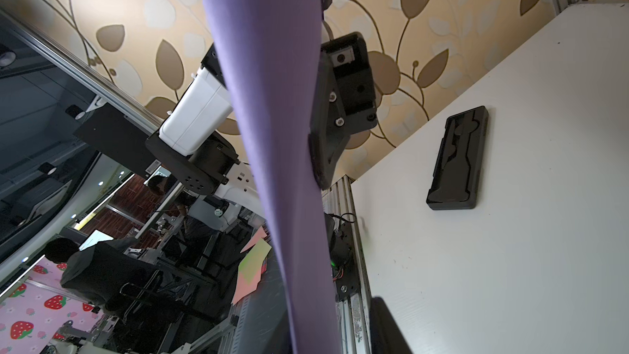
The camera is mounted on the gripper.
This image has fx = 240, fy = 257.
Input: Am I, at my fingertips, closer than 100 cm to the black tray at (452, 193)? Write 1 for yes and 0 for no.
Output: 1
